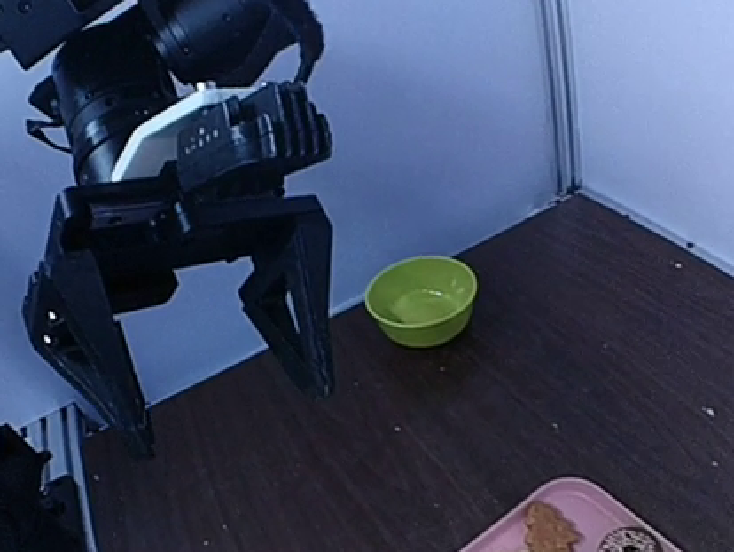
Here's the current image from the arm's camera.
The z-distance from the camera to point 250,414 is 23 inches.
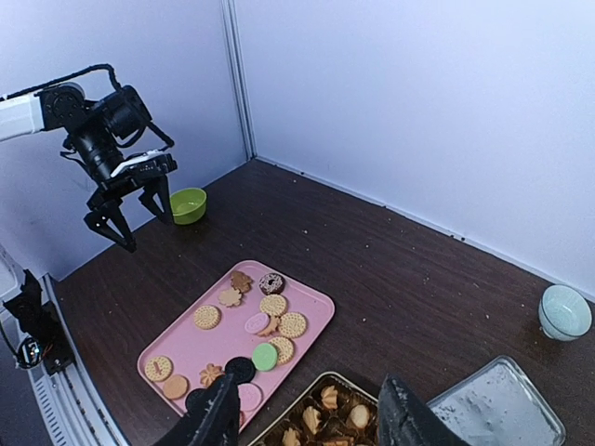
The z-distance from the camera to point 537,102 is 16 inches.
